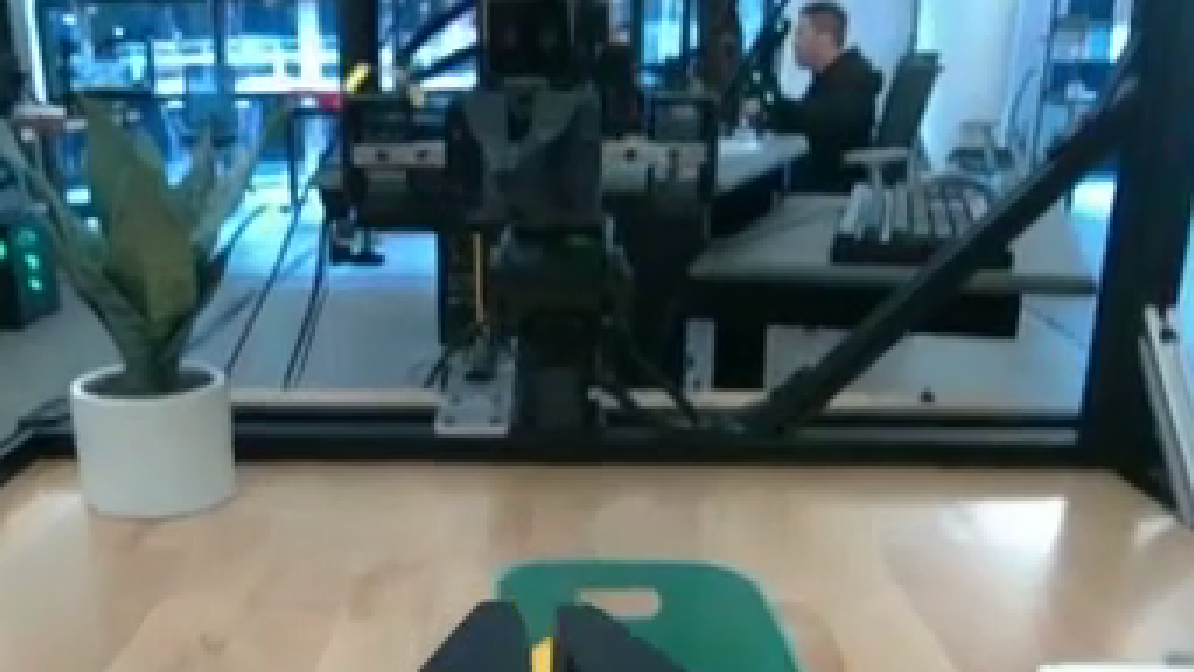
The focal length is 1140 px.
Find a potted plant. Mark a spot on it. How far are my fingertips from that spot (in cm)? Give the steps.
Where the fingertips would meet: pixel (548, 663), depth ≈ 11.0 cm
Potted plant: pixel (141, 264), depth ≈ 63.7 cm
Ahead = object depth − fingertip depth = 63.7 − 11.0 = 52.7 cm
Right of the fingertips ≈ -18.0 cm
Down from the fingertips ≈ -13.2 cm
Straight-line distance = √(ahead² + right² + down²) = √(52.7² + (-18.0)² + (-13.2)²) = 57.2 cm
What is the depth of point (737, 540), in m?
0.627
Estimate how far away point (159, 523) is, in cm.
66.2
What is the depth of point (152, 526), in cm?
65.7
